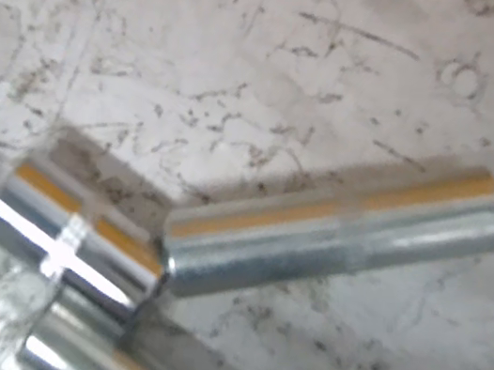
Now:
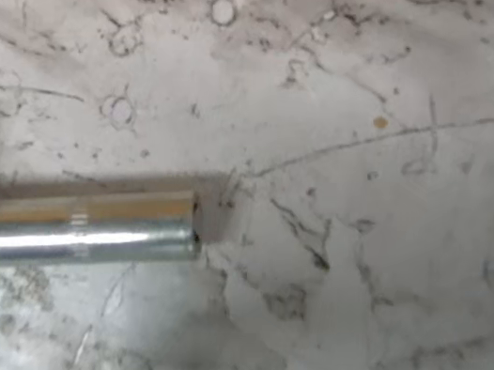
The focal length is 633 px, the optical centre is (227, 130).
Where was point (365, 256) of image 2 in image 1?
out of view
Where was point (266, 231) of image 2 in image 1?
out of view
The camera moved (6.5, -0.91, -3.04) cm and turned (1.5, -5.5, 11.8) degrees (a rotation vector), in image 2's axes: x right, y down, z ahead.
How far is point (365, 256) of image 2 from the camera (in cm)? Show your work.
Match in image 1: out of view, so can't triangulate
Depth by eye ~ 11.9 cm
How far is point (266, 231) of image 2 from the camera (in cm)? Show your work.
Match in image 1: out of view, so can't triangulate
Depth by eye ~ 12.2 cm
